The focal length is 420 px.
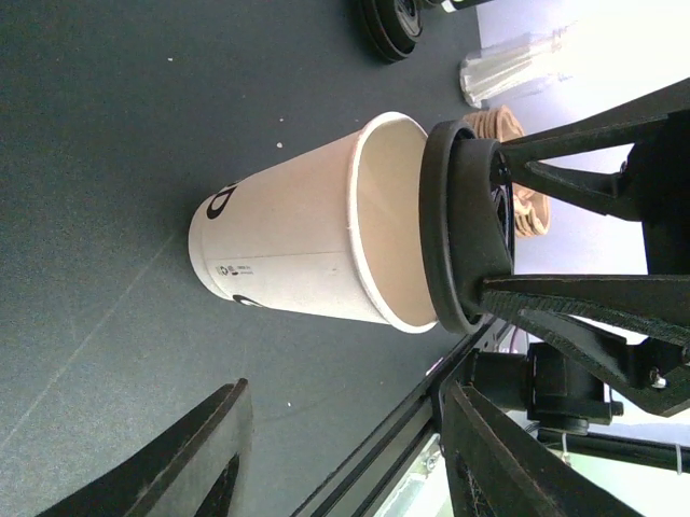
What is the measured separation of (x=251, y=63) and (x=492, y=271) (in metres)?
0.20

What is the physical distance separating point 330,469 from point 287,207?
0.683ft

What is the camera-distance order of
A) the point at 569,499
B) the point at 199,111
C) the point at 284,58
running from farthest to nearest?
the point at 284,58, the point at 199,111, the point at 569,499

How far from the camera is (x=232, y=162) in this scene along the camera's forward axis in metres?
0.24

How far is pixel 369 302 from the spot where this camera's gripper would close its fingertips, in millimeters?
58

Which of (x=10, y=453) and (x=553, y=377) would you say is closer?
(x=10, y=453)

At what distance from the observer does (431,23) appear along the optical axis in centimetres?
49.0

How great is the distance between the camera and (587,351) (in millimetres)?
152

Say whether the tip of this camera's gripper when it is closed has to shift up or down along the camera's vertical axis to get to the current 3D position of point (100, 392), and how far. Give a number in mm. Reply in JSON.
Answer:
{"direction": "down", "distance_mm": 21}

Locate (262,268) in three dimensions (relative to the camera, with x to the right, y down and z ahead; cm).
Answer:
(-3.5, 0.3, 17.5)

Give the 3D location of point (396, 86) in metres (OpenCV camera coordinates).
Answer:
(0.048, -0.169, 0.406)

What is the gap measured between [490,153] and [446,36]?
45.2 centimetres

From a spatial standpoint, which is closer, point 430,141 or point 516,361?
point 430,141

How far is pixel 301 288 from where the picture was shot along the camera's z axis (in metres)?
0.17

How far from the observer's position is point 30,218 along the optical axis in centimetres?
15.7

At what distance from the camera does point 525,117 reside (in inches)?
27.31

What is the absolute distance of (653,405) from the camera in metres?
0.15

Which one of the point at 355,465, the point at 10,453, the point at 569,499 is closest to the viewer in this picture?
the point at 569,499

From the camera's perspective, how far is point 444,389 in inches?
17.01

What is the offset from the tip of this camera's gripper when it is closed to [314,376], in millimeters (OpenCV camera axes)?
(-22, 44, 186)

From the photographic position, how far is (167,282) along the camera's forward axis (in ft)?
0.66

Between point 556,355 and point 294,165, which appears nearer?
point 294,165

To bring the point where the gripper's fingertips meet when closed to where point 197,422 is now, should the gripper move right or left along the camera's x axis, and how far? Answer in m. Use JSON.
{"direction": "left", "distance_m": 0.026}

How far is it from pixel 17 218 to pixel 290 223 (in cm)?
10.0

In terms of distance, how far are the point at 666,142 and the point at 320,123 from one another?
0.687 ft

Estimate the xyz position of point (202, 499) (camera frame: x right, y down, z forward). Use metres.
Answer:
(-0.023, 0.039, 0.068)

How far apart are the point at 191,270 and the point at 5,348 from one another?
81mm
